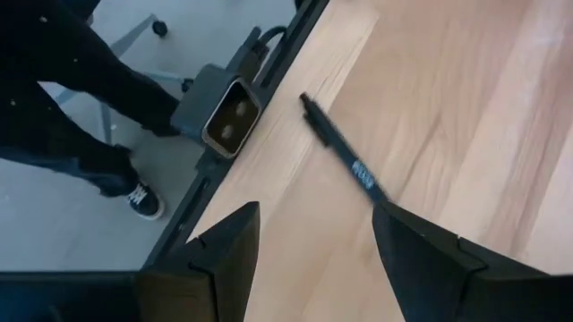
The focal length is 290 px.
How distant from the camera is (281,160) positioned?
0.21 meters

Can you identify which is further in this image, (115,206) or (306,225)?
(115,206)

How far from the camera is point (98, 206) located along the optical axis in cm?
114.9

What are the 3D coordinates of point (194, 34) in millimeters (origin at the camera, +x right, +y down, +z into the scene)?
(-423, -583, 1309)

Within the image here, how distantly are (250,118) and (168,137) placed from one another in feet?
3.65

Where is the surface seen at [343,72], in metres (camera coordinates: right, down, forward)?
(0.042, -0.067, 0.216)

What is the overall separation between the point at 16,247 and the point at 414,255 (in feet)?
5.22

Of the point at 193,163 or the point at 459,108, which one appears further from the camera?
the point at 193,163

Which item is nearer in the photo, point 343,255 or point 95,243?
point 343,255

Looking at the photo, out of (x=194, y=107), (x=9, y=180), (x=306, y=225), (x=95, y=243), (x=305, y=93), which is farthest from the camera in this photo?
(x=9, y=180)

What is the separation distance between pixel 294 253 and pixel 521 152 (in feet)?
0.51

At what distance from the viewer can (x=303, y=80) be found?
221 millimetres

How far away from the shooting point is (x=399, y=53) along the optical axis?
0.696 feet

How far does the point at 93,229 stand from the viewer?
1.12 metres

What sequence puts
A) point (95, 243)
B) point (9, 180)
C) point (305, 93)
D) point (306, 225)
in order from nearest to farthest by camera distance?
1. point (306, 225)
2. point (305, 93)
3. point (95, 243)
4. point (9, 180)

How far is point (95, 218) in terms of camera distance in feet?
3.73

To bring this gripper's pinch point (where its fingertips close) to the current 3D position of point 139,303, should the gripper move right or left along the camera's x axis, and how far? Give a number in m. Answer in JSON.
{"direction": "left", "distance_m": 0.029}

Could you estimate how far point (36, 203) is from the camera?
1197 millimetres

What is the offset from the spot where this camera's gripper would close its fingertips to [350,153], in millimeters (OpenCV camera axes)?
(31, -25, 82)

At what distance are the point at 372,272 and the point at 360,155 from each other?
2.94 inches

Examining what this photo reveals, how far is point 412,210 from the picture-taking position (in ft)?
0.59

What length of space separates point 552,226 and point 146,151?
1.28 m

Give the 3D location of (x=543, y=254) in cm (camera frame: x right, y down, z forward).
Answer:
(14.4, 5.2, 16.1)

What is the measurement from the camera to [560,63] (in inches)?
7.44

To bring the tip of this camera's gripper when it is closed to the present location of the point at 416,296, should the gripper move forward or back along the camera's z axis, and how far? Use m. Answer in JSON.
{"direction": "back", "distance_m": 0.033}

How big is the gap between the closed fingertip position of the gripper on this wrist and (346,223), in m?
0.08
